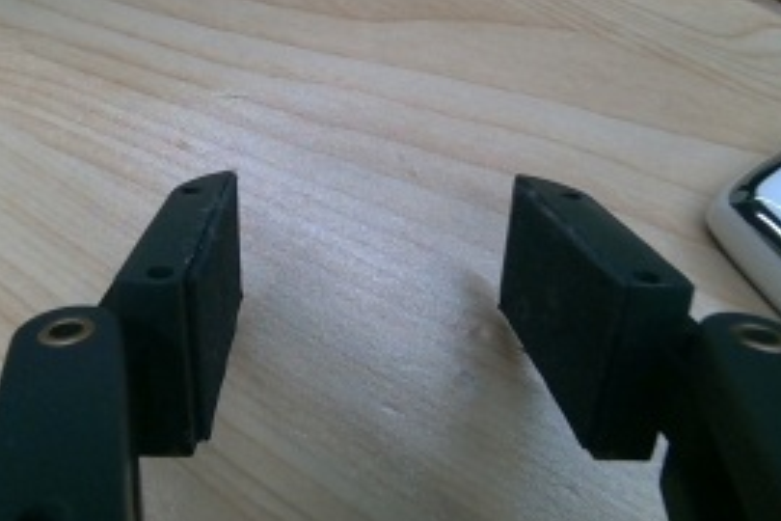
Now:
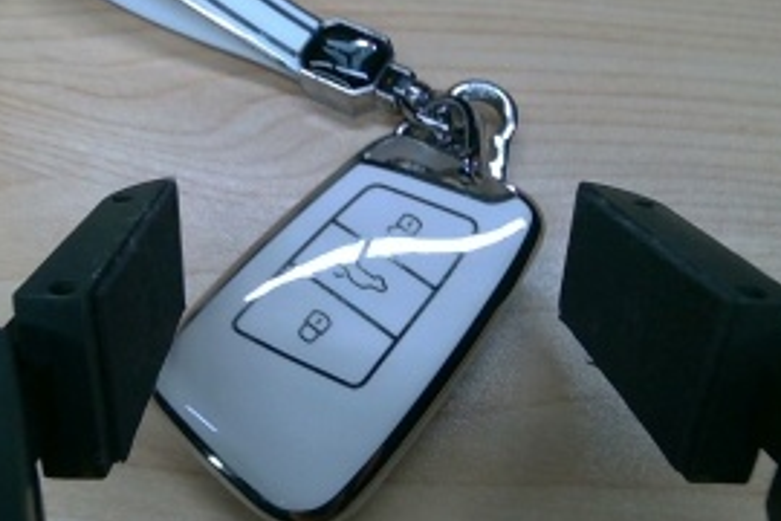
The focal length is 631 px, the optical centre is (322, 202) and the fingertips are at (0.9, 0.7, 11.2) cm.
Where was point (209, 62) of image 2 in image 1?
out of view
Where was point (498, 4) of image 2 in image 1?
out of view
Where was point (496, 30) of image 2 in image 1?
out of view
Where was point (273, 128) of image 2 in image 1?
out of view
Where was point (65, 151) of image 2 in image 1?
[591, 16]
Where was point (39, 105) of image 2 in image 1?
out of view
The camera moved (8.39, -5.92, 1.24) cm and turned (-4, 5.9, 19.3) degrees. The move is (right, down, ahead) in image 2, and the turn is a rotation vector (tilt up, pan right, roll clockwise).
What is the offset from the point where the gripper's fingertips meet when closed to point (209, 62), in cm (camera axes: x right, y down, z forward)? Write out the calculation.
Match in image 1: out of view, so can't triangulate
Depth by eye ≈ 14.3 cm
Right of the camera = (x - centre x) * depth / focal length = (209 - 322) * 14.3 / 631 = -2.6 cm
Down from the camera = (y - centre y) * depth / focal length = (62 - 202) * 14.3 / 631 = -3.2 cm
Offset = (right, down, depth) - fingertips = (-2.6, -3.2, 14.3) - (0.9, 0.7, 11.2) = (-3.5, -3.9, 3.1) cm
Would closing now pinch that exact spot? no
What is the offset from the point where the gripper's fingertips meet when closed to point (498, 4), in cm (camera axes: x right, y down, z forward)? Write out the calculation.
Match in image 1: out of view, so can't triangulate
Depth by eye ≈ 14.5 cm
Right of the camera = (x - centre x) * depth / focal length = (498 - 322) * 14.5 / 631 = 4.0 cm
Down from the camera = (y - centre y) * depth / focal length = (4 - 202) * 14.5 / 631 = -4.5 cm
Offset = (right, down, depth) - fingertips = (4.0, -4.5, 14.5) - (0.9, 0.7, 11.2) = (3.1, -5.2, 3.3) cm
Would closing now pinch that exact spot? no
